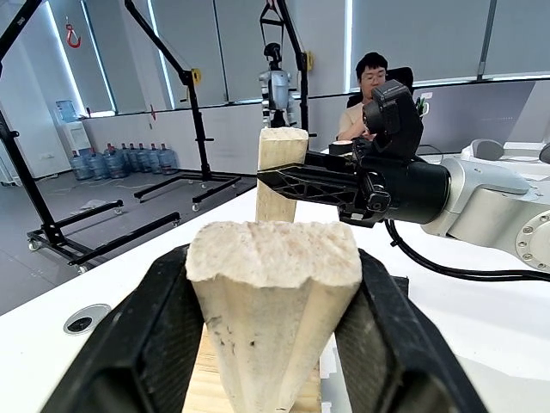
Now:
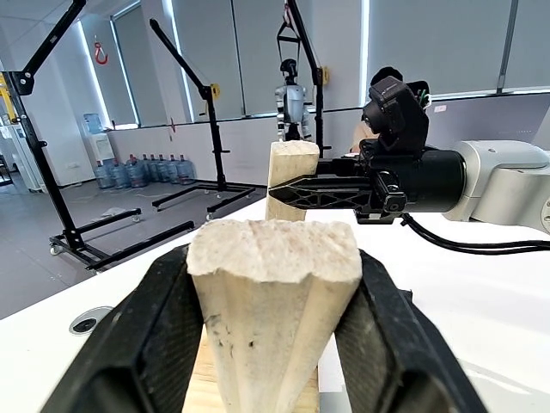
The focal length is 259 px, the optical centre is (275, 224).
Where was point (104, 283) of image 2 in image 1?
[95, 281]
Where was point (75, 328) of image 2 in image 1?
[69, 327]
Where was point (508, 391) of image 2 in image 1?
[498, 370]
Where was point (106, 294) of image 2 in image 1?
[99, 292]
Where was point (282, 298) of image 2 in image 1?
moved
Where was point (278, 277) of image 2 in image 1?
moved
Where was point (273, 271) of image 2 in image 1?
moved
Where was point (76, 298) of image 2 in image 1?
[67, 297]
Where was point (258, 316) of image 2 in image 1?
moved
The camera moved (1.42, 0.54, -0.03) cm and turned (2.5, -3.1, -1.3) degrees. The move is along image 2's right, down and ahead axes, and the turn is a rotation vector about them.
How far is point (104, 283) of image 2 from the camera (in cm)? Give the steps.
Same point in image 1: (95, 281)
Lens distortion: small
Without the rotation = (95, 281) rotated by (-2.5, 3.1, 1.3) degrees = (112, 287)
Parallax in x = 112 - 104 = 8 px, too small to triangulate
Estimated depth ≈ 40.4 cm
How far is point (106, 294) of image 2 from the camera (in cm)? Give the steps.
Same point in image 1: (99, 292)
Lens distortion: small
Without the rotation = (99, 292) rotated by (-2.5, 3.1, 1.3) degrees = (115, 298)
Parallax in x = 115 - 106 = 9 px, too small to triangulate
Estimated depth ≈ 38.0 cm
